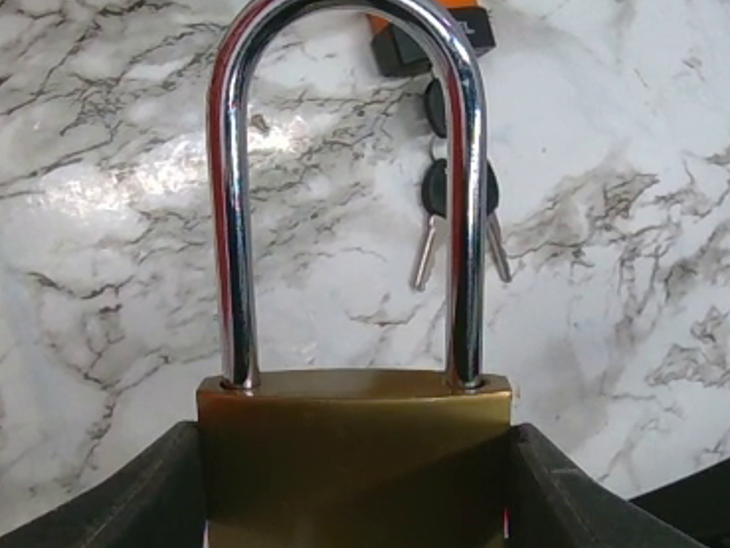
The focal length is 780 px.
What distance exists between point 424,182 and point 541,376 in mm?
102

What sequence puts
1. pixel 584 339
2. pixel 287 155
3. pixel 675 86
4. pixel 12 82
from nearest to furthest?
1. pixel 12 82
2. pixel 287 155
3. pixel 584 339
4. pixel 675 86

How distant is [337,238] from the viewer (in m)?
0.294

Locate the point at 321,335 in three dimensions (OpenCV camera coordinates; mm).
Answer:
(-16, 23, 289)

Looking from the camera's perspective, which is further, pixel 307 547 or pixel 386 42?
pixel 386 42

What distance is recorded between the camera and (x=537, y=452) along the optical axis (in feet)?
0.401

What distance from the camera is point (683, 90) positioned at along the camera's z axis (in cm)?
39.6

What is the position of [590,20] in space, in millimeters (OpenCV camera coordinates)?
(105, -117, 365)

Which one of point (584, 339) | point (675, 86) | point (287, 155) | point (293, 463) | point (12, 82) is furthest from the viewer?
point (675, 86)

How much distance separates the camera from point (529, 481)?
0.112 metres

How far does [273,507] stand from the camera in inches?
5.43

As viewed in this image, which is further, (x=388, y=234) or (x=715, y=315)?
(x=715, y=315)

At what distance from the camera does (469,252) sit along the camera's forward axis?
0.133 metres

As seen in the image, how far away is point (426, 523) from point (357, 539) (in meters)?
0.013

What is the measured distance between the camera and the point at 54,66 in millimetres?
249

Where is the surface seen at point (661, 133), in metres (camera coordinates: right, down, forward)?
(0.148, -0.069, 0.387)

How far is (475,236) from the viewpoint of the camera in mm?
133

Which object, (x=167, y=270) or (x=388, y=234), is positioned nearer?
(x=167, y=270)

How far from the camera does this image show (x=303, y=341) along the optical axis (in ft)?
0.936

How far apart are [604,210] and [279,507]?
0.885 feet

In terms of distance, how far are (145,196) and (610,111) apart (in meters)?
0.223

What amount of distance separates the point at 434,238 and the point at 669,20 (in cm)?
18.4

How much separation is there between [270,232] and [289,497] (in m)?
0.155
